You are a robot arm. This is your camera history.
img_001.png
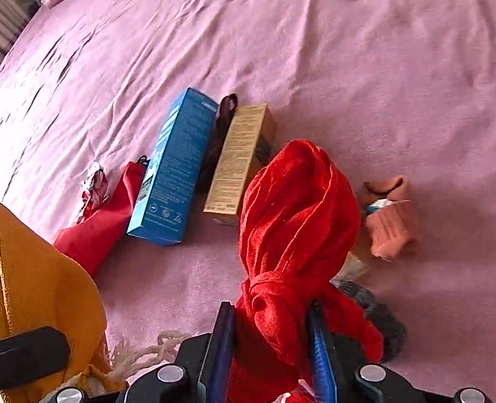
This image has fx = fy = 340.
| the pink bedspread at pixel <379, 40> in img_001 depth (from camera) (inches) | 14 |
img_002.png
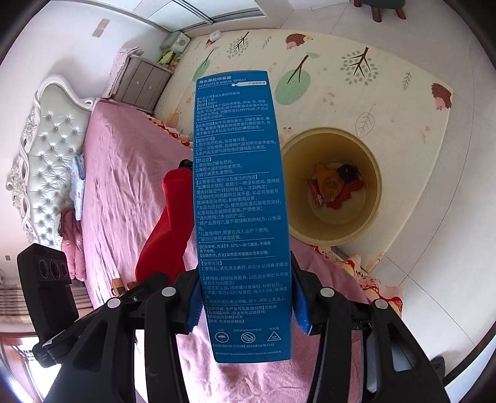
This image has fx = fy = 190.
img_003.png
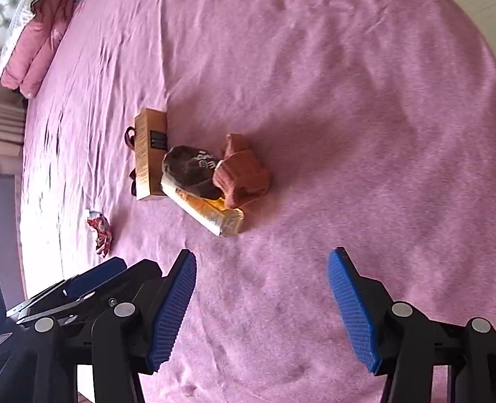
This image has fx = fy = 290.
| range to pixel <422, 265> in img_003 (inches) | 8 |
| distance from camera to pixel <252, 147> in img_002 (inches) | 4 |
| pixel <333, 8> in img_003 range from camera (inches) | 10 |
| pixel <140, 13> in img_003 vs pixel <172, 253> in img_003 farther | pixel <140, 13> in img_003 |
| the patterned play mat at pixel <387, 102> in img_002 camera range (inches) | 20 |
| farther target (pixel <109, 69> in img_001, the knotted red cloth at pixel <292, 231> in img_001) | pixel <109, 69> in img_001 |
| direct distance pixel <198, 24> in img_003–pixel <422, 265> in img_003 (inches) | 17 |
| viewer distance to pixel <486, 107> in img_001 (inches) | 11 |
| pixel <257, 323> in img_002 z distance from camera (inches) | 3 |
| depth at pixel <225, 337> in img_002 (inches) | 3 |
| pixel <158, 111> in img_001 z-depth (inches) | 19 |
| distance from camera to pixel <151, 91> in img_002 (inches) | 50 |
